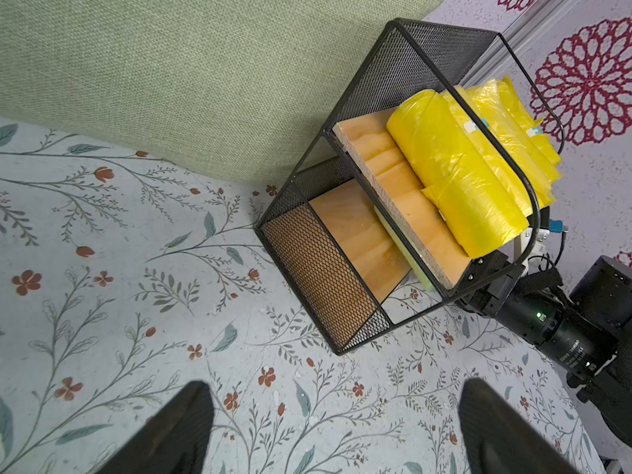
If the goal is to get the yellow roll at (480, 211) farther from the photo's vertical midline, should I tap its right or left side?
left

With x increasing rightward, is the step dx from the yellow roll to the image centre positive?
no

